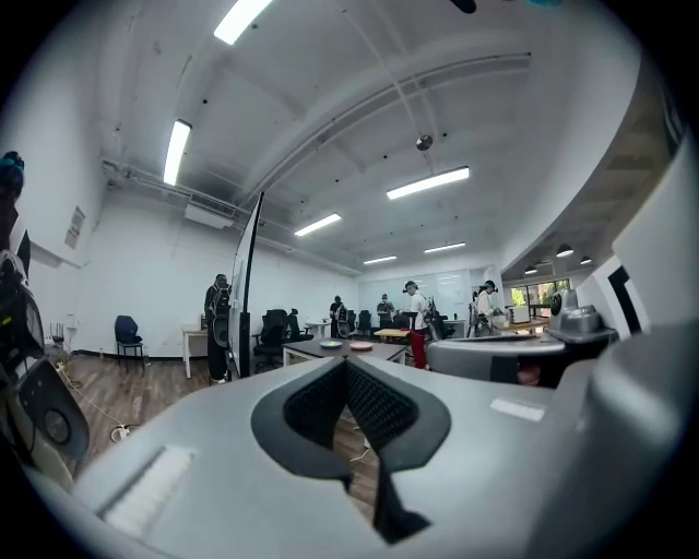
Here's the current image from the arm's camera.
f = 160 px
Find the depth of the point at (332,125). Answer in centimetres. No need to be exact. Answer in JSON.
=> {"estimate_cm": 158}
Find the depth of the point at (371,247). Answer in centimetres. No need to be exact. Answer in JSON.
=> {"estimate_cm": 642}
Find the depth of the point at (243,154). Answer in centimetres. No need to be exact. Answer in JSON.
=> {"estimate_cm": 198}
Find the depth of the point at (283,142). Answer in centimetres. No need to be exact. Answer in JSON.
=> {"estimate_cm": 189}
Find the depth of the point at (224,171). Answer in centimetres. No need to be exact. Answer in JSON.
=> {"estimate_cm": 222}
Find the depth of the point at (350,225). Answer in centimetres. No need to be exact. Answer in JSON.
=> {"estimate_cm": 468}
